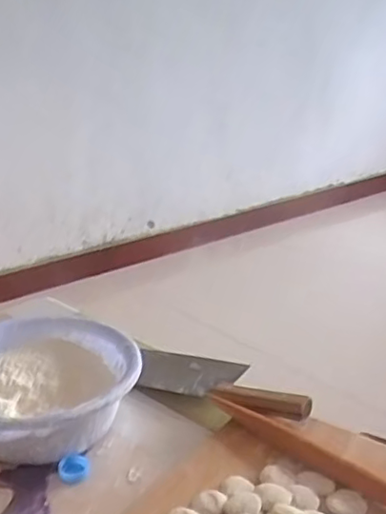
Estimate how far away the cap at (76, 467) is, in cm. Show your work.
Edge pixels: (57, 469), (90, 469)
Real size ~ 3.6 cm
Size in pixels = 90 - 57 = 33 px
Focal length ~ 630 px
Depth = focal length * real size / size in pixels = 630 * 3.6 / 33 = 68.7 cm
